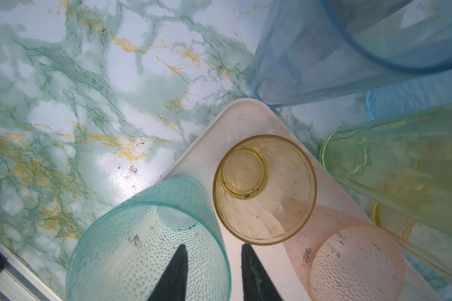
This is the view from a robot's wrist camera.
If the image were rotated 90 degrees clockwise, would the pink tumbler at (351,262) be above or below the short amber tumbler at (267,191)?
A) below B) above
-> A
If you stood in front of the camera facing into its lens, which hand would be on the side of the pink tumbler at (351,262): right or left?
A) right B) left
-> B
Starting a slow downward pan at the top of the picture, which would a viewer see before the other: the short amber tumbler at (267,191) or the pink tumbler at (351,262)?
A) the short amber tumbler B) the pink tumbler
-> A
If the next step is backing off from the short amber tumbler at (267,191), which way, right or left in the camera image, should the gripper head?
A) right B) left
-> B
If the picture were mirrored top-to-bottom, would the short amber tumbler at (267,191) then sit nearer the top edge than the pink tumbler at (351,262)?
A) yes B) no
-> B
